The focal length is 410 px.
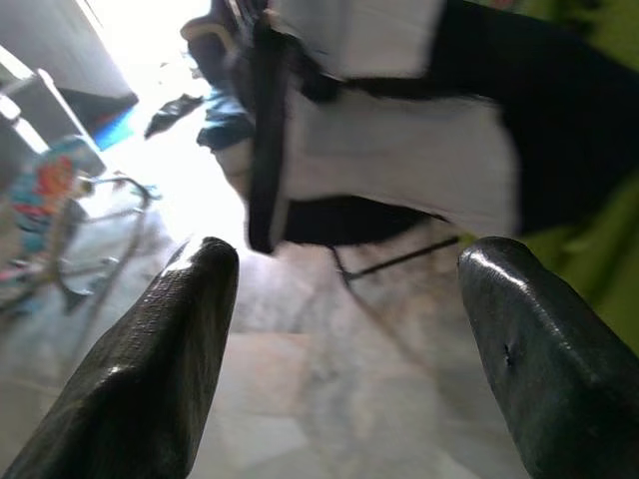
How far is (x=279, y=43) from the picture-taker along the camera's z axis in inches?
12.09

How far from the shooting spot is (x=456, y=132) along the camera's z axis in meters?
0.30

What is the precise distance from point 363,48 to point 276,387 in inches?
31.11

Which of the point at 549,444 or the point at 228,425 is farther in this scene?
the point at 228,425

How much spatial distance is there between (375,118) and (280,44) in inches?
3.63

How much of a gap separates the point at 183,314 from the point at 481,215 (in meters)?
0.30

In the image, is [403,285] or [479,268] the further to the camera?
[403,285]

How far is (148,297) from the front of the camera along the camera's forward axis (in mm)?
68

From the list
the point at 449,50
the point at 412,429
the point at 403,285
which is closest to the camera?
the point at 449,50

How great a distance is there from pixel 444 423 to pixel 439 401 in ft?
0.13

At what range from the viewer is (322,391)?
87.0 centimetres

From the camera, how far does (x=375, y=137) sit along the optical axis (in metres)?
0.33

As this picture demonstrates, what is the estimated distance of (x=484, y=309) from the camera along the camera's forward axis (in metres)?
0.09

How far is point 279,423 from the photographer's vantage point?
33.54 inches

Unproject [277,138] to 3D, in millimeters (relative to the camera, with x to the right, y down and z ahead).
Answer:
(-40, -85, 347)

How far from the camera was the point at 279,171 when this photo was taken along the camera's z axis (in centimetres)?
35.8

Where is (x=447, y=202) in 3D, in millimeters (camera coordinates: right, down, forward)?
(100, -29, 330)

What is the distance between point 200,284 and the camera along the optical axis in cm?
7.5

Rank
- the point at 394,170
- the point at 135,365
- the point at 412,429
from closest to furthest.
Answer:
the point at 135,365 < the point at 394,170 < the point at 412,429

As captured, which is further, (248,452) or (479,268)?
(248,452)

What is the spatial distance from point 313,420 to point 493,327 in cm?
83.7

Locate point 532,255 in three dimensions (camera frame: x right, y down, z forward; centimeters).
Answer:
(4.3, 0.4, 8.4)

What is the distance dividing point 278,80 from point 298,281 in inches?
32.53
